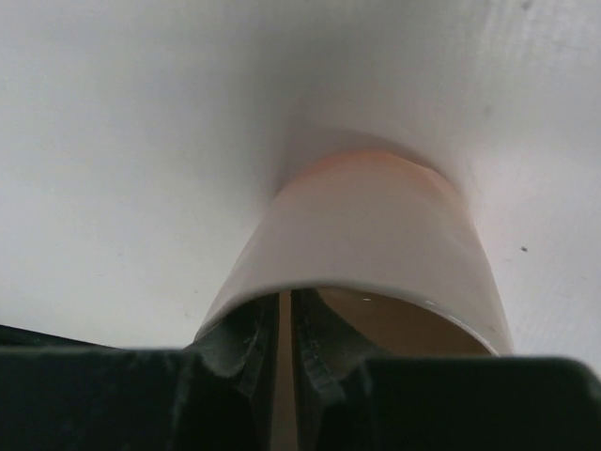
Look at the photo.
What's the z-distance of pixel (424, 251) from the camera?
9.7cm
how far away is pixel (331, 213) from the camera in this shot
11.2cm
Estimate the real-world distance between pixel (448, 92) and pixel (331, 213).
7.2cm
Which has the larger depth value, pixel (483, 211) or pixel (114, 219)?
pixel (114, 219)
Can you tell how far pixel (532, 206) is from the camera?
16.4cm
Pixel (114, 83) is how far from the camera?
16.7cm
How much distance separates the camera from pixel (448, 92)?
14.7cm
